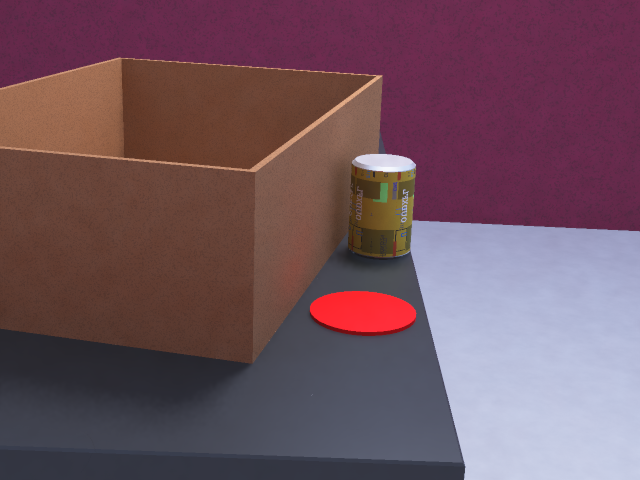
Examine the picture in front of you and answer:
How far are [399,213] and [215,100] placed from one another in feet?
1.42

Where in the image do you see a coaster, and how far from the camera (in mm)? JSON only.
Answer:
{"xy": [362, 313], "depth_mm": 909}

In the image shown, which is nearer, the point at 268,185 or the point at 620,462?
the point at 268,185

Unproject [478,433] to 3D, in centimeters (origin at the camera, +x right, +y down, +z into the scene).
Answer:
(38.0, 46.4, 223.0)

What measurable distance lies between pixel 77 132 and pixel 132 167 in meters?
0.54

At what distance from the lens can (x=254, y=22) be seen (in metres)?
3.69

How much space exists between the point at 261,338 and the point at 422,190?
309.3 centimetres

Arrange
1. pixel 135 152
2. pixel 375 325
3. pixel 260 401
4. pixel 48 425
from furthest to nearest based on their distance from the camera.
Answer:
pixel 135 152 > pixel 375 325 > pixel 260 401 > pixel 48 425

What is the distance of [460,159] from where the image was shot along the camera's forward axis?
12.523 ft

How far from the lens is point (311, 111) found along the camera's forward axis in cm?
133.9

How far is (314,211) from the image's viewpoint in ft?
3.20

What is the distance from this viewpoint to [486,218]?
12.759 ft

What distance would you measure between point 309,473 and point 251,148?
78.0 centimetres

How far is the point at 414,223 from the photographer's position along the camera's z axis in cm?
386.6

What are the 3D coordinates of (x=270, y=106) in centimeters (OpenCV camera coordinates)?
(-7.2, -19.4, 135.1)

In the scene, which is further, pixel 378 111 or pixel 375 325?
pixel 378 111

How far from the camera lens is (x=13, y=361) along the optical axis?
2.595 ft

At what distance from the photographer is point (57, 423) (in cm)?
69.5
